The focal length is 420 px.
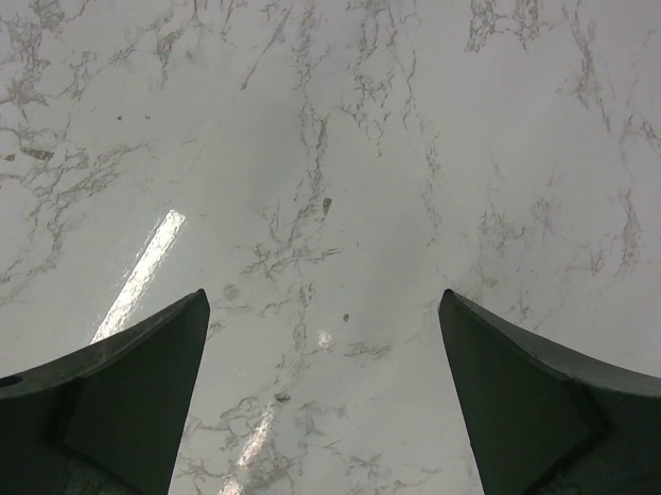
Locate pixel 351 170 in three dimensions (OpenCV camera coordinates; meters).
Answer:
(0.018, -0.065, 0.348)

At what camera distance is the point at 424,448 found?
13.64 inches

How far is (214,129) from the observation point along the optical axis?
34.2 cm

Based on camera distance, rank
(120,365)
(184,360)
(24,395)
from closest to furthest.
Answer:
(24,395), (120,365), (184,360)

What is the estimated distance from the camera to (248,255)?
0.341 metres

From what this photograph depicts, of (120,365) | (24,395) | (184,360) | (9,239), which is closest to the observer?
(24,395)

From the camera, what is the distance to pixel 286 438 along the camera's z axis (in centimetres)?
33.9

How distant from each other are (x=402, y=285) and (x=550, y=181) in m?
0.159

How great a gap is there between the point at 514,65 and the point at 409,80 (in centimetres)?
9.5

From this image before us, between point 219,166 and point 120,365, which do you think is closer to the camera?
point 120,365

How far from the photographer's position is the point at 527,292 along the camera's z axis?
0.355 m

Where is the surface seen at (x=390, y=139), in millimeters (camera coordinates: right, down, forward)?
(51, -92, 351)

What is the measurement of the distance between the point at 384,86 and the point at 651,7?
0.834ft

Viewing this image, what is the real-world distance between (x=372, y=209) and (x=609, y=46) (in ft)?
0.852

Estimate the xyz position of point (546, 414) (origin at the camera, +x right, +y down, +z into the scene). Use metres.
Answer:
(0.042, 0.032, 0.079)

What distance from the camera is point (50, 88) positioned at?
335 millimetres

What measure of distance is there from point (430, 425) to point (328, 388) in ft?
0.301

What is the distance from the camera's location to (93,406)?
7.8 cm

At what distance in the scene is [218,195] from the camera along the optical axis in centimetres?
34.1

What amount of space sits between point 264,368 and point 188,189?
0.160 m

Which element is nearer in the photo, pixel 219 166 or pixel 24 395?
pixel 24 395

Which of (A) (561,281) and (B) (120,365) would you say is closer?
(B) (120,365)

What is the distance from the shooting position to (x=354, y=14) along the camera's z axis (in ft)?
1.156
